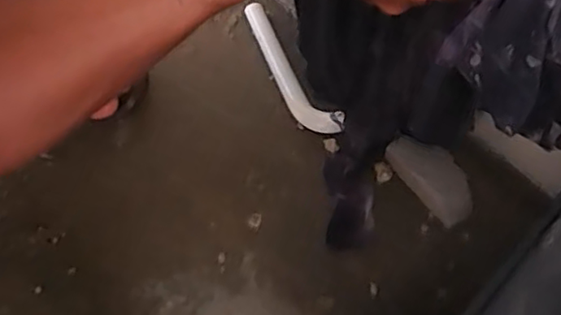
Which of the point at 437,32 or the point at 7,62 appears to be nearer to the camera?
the point at 7,62

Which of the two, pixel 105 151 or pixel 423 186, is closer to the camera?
pixel 423 186

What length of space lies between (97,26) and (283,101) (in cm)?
34.4

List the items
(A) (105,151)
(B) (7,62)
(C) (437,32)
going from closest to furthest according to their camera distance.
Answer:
(B) (7,62) → (C) (437,32) → (A) (105,151)

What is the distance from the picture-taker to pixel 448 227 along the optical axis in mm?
552

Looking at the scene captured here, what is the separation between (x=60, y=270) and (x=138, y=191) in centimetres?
9.3

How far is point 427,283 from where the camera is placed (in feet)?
1.749

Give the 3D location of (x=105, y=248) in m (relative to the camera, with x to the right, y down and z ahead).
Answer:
(-0.149, 0.077, 0.567)

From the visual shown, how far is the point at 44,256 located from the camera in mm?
564

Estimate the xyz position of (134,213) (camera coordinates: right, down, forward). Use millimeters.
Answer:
(-129, 49, 584)

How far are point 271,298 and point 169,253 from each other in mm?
98

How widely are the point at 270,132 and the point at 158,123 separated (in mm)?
109

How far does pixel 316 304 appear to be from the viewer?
53.1cm

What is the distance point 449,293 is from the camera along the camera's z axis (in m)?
0.527

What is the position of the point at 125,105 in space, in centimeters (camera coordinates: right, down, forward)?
(-15.1, -5.2, 63.9)

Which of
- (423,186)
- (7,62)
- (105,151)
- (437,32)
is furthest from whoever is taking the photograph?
(105,151)

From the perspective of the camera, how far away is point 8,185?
60.1cm

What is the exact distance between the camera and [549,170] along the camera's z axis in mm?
556

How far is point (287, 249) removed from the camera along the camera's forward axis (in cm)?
55.8

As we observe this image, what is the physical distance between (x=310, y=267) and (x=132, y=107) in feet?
0.796

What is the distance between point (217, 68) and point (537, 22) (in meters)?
0.416

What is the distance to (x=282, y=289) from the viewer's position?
54.0 centimetres

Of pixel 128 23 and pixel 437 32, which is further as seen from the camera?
pixel 437 32
